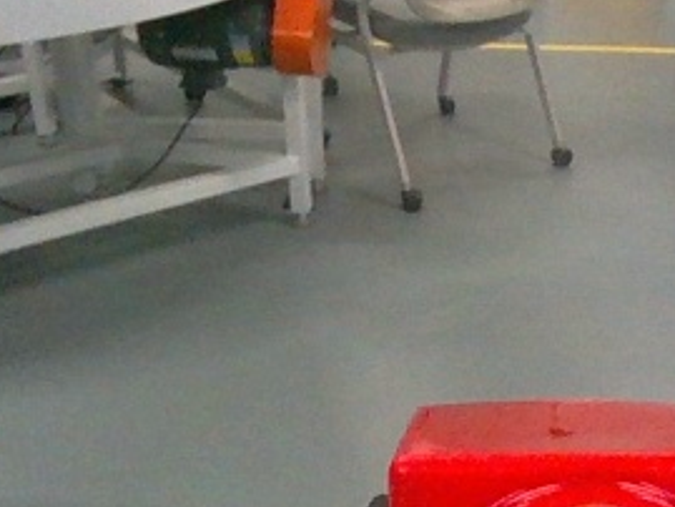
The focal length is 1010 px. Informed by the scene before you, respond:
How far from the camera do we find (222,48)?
2.167 metres

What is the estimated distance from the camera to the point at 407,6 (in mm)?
2446

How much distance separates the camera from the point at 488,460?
0.074 meters

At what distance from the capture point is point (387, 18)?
246.6 cm

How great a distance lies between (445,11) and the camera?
2407mm

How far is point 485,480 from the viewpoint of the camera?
2.92 inches

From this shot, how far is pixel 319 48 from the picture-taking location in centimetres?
216.9
